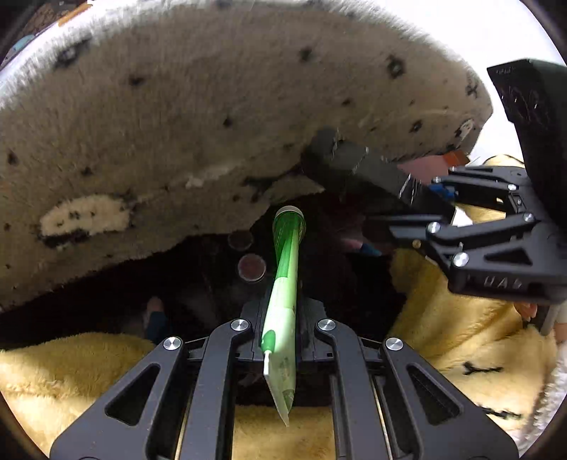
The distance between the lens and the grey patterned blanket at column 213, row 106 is 109 millimeters.
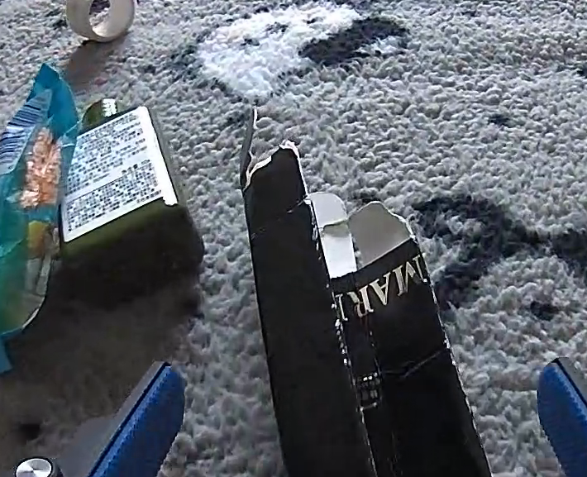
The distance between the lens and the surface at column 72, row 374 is 140 millimeters.
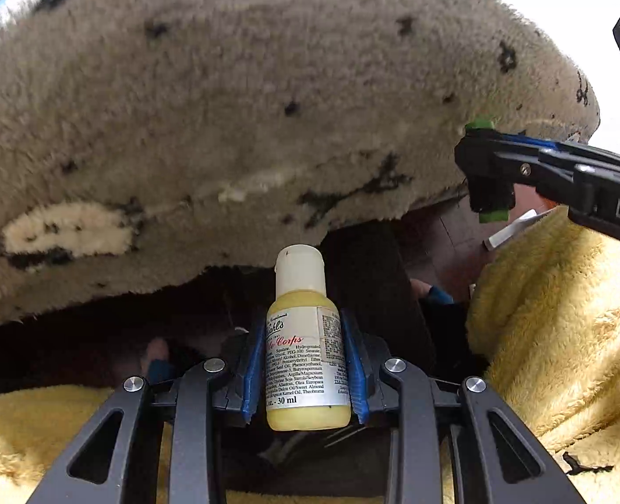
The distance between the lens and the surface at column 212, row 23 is 62 millimeters.
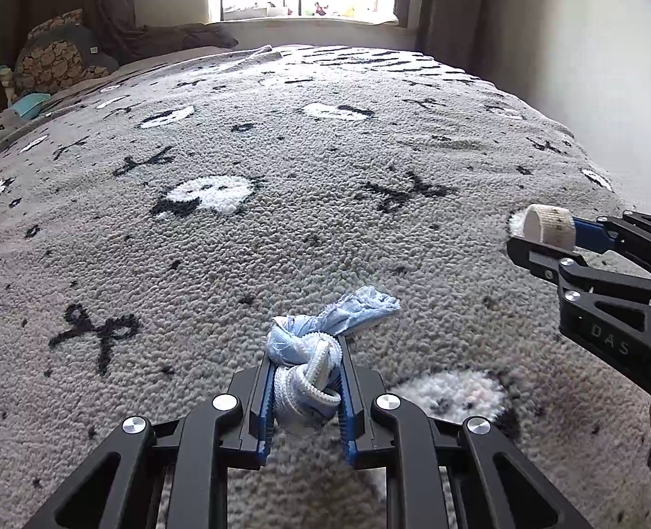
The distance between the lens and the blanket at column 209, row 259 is 196 millimeters.
